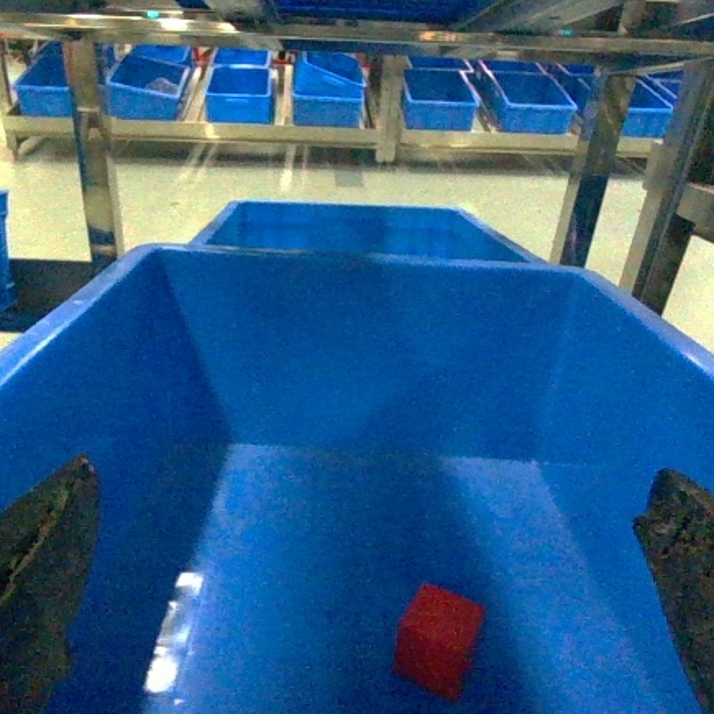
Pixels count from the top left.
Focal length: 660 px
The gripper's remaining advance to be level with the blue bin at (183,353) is 38 cm.
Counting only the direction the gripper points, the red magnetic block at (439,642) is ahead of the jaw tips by 13 cm.
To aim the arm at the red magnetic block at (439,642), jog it 5 cm right and 23 cm down.
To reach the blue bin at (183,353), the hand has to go left.
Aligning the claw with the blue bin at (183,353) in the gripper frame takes 12 cm left and 21 cm down.
